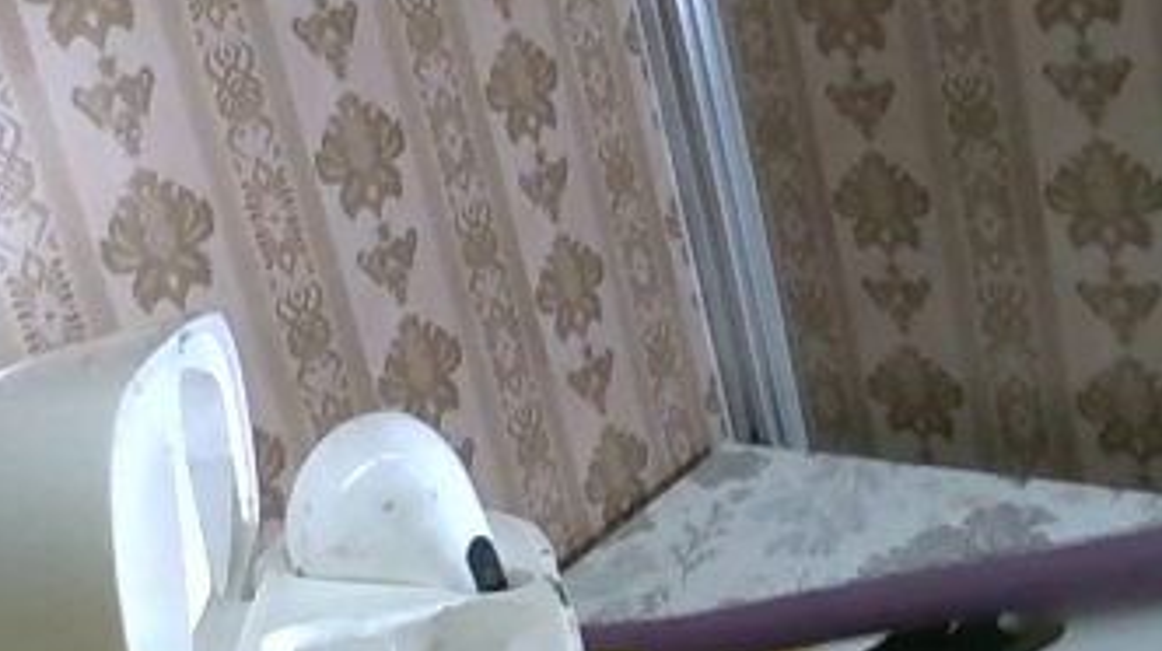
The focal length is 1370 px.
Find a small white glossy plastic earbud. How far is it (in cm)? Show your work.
Position in the image: (386, 505)
Endpoints: (292, 502), (477, 502)
Apparent span = 477 − 292 = 185 px
Actual span ≈ 1.2 cm
Distance from the camera = focal length × actual span ÷ apparent span = 1370 × 1.2 ÷ 185 = 8.9 cm
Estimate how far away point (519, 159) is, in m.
0.862
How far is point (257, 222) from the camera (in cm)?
72.9
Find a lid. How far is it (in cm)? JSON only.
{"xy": [82, 495], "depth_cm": 6.7}
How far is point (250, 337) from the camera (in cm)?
72.8
